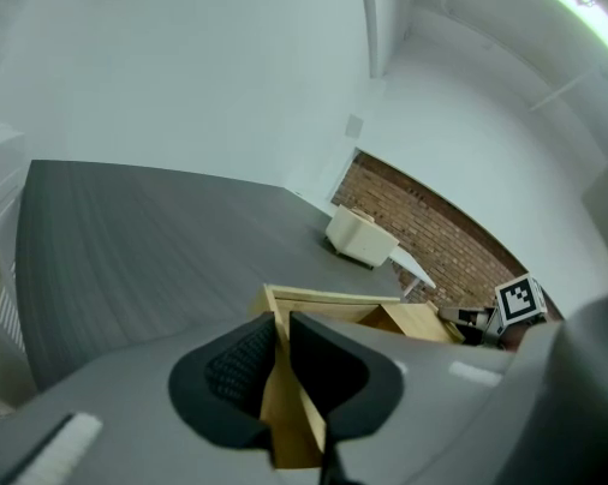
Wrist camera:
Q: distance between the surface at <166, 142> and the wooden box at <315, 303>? 0.557 meters
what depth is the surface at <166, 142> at 0.375 meters
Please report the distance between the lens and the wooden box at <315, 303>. 0.156 meters
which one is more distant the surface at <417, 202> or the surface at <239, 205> the surface at <417, 202>
